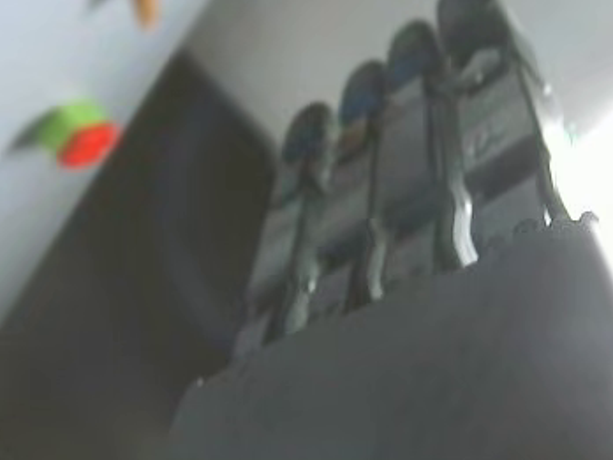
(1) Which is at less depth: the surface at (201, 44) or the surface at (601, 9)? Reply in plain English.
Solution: Of the surface at (201, 44) and the surface at (601, 9), the shallower in depth is the surface at (601, 9).
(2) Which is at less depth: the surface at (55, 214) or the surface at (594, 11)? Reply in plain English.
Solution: Of the surface at (55, 214) and the surface at (594, 11), the shallower in depth is the surface at (594, 11).
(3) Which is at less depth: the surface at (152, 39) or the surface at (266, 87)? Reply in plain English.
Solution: Of the surface at (152, 39) and the surface at (266, 87), the shallower in depth is the surface at (152, 39).
